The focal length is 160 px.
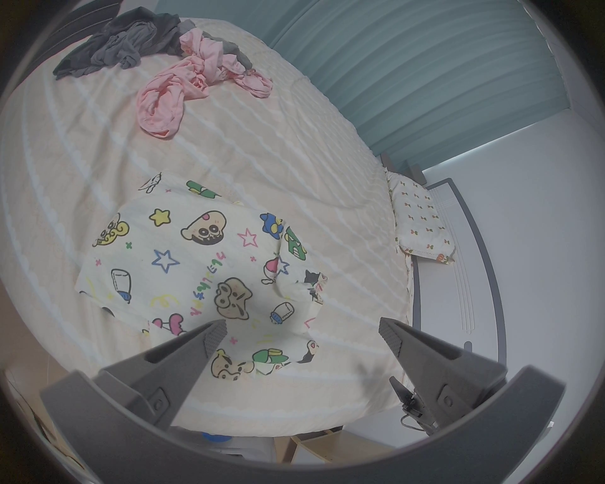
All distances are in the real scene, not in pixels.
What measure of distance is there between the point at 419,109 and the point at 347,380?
1708mm

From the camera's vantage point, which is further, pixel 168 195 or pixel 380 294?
pixel 380 294

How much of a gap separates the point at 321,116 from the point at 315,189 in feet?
1.657

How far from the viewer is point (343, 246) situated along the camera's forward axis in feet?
1.376

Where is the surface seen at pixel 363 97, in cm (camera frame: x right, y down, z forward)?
(48.4, -112.3, 96.1)

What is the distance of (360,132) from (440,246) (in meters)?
1.124

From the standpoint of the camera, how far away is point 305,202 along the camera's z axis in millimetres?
360

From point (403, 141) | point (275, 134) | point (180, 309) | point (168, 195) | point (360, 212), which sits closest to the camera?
point (180, 309)

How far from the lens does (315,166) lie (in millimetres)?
440

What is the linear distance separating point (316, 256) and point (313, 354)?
0.197m

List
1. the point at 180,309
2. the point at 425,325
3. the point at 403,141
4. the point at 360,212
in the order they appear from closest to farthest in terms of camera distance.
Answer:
the point at 180,309 → the point at 360,212 → the point at 425,325 → the point at 403,141

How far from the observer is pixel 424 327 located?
0.658 m

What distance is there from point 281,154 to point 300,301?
0.329 m

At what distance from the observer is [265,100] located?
0.397 metres

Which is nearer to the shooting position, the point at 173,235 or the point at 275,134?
the point at 173,235

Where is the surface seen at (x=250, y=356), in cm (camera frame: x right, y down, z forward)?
(-5.5, 12.3, 14.9)

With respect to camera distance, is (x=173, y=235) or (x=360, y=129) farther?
(x=360, y=129)

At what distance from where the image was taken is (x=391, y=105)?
0.936 metres

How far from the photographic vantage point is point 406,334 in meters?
0.063

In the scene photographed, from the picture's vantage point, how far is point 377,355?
0.401 m

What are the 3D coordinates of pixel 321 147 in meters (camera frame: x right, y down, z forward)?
(0.071, -0.329, 0.520)

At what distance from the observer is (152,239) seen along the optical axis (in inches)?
5.15

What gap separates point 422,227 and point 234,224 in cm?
95.2
